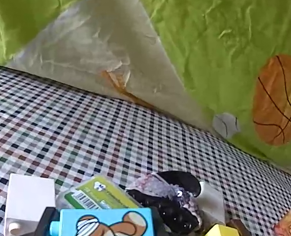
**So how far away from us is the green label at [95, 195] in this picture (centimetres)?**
The camera is 17.1 centimetres from the green label at [95, 195].

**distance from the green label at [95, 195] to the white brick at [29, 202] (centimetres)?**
Close to 5.3 centimetres.

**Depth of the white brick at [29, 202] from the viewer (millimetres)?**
132 millimetres.

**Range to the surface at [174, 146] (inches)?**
Close to 14.1 inches.

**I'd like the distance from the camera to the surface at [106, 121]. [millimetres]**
It's 336 millimetres away.

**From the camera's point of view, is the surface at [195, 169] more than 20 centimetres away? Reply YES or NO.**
YES

